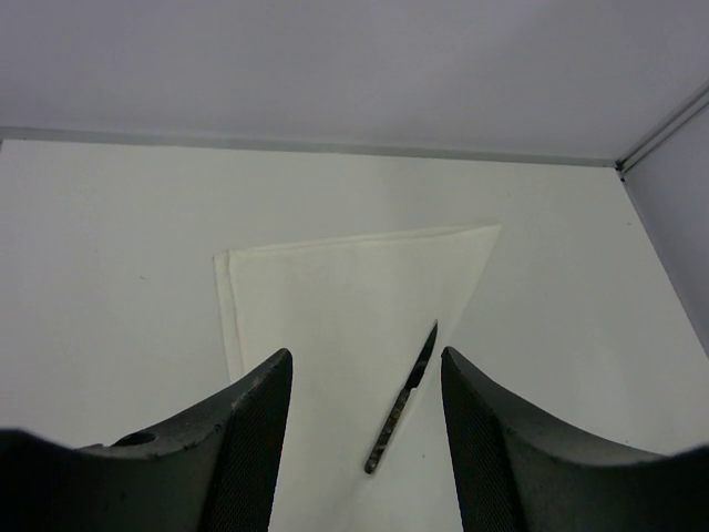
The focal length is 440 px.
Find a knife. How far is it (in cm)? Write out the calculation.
Pixel: (412, 382)
Endpoints: (367, 473), (437, 332)
Apparent size = sqrt((437 - 367)^2 + (473 - 332)^2) = 157 px
True size: about 21.1 cm
Distance from the camera = focal length * true size / apparent size = 440 * 21.1 / 157 = 59.1 cm
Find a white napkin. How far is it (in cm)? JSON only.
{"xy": [352, 305], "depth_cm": 61.7}
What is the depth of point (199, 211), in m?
0.616
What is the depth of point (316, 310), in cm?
60.0
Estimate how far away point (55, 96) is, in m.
0.597
